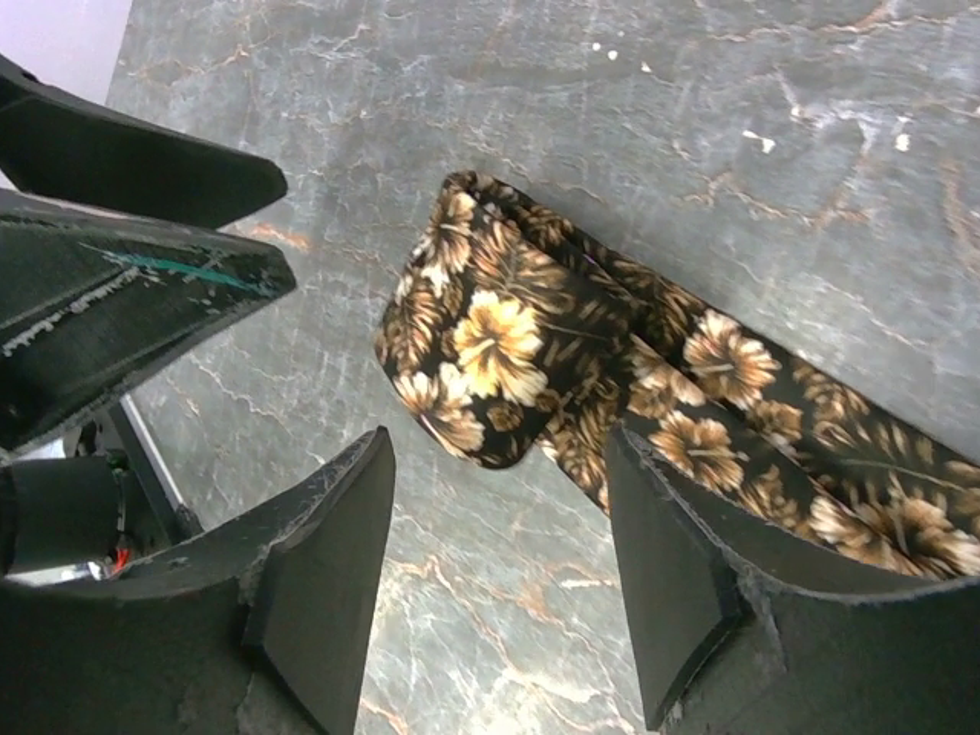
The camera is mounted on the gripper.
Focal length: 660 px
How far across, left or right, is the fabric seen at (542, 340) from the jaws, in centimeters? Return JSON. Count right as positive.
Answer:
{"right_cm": 1.1}
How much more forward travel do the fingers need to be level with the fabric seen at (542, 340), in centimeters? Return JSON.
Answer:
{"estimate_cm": 2.4}
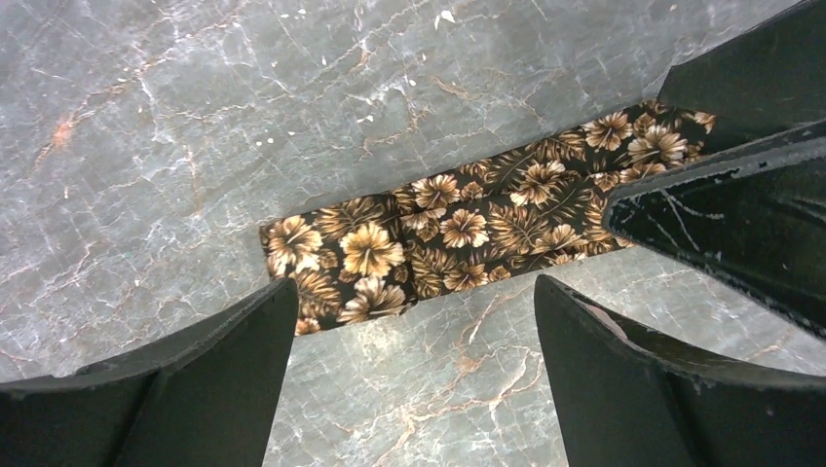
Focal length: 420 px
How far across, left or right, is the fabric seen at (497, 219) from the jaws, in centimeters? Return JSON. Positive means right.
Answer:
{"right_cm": 4.5}
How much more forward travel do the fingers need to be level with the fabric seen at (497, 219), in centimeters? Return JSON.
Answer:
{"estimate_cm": 7.1}
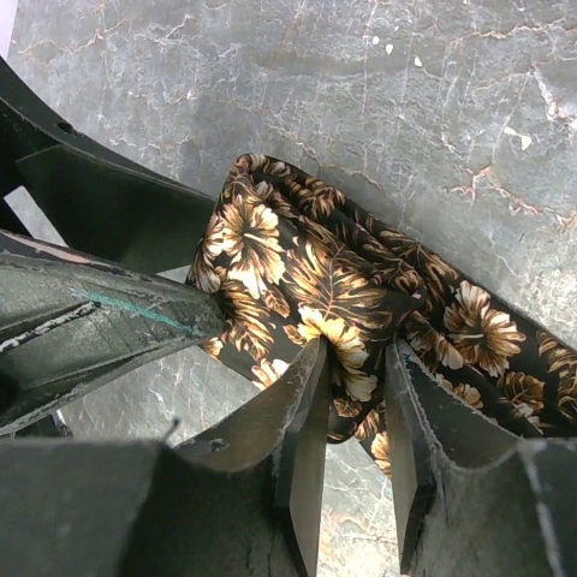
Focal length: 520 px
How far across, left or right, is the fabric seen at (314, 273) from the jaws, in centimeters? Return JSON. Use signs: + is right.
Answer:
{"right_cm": -1.1}
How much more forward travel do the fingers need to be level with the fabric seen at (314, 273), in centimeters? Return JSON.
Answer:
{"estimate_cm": 0.9}
